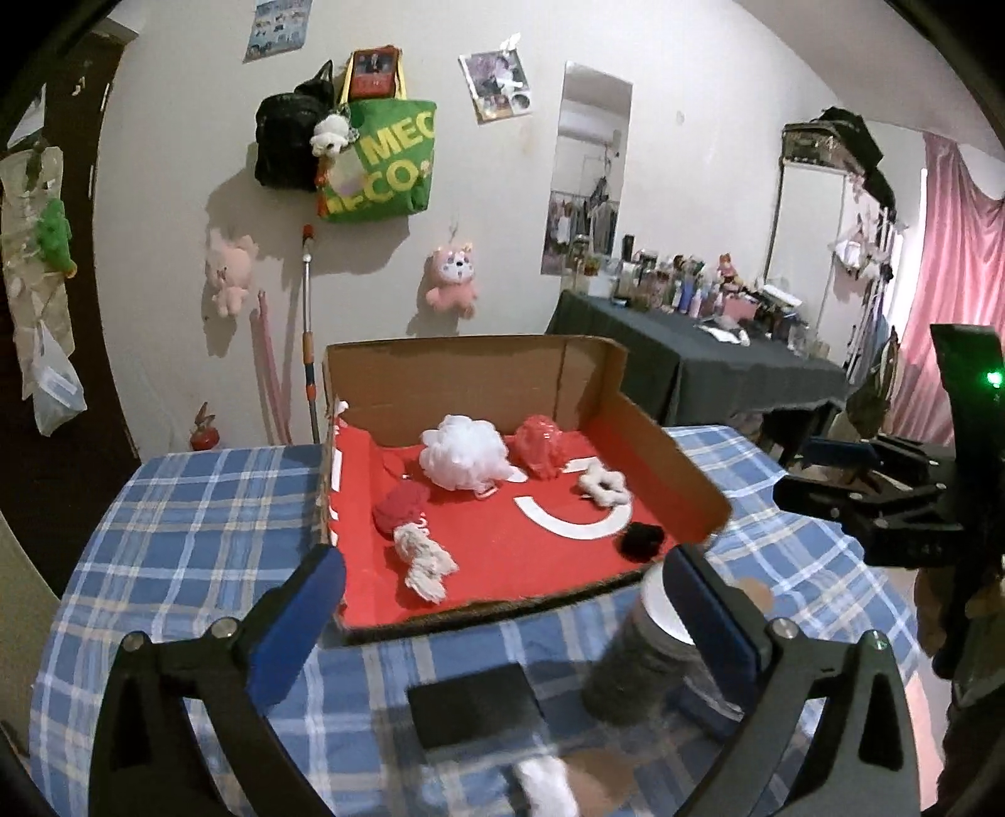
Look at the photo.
Horizontally speaking, is the black flat block at x=475, y=704 between the black pompom and the left edge of the image?
(A) yes
(B) no
A
In 'the black flat block at x=475, y=704 is ___ the camera than the dark red ball', which phrase, closer to or farther from, would make the sentence right?
(A) farther from
(B) closer to
B
Which way in the image would the black pompom need to slide to cover the dark red ball, right or left?
(A) left
(B) right
A
